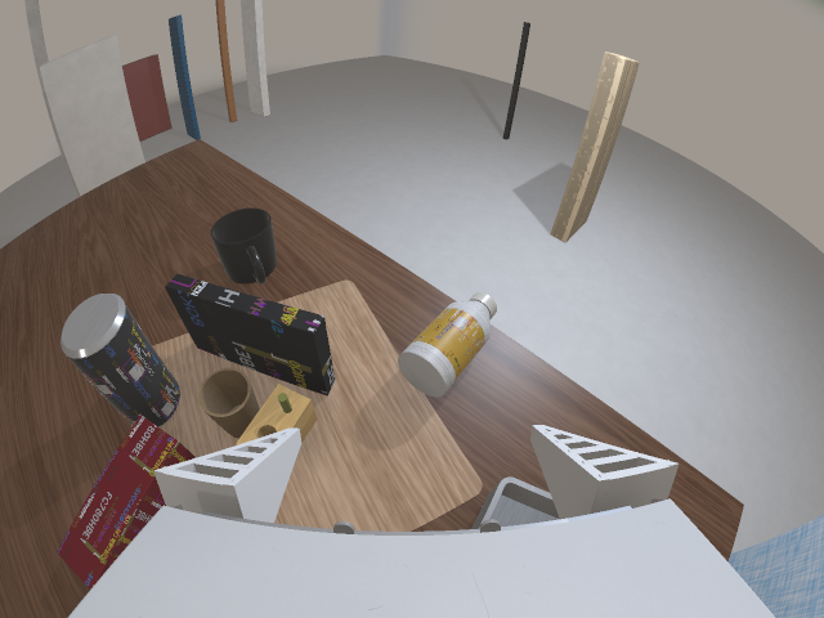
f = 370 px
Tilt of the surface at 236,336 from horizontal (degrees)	90 degrees
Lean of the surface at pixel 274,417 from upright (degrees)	90 degrees
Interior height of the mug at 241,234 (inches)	2.4 in
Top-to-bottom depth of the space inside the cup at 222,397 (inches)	1.9 in
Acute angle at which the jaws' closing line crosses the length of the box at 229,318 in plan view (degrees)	16 degrees
